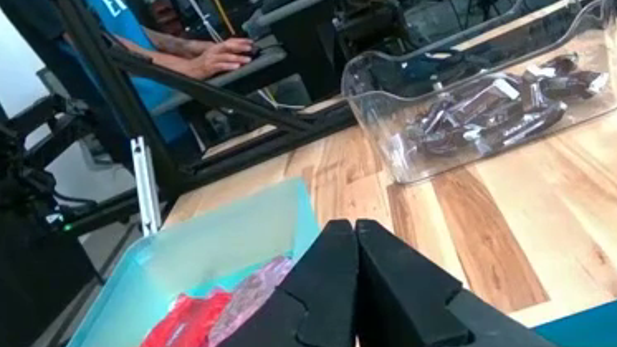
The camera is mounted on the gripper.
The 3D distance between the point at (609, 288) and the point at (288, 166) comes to 47 cm.
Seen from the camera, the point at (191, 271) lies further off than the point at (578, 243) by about 18 cm.
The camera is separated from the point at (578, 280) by 33 cm.
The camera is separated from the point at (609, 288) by 32 cm.
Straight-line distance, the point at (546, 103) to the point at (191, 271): 38 cm.
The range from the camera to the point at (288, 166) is 73 cm.
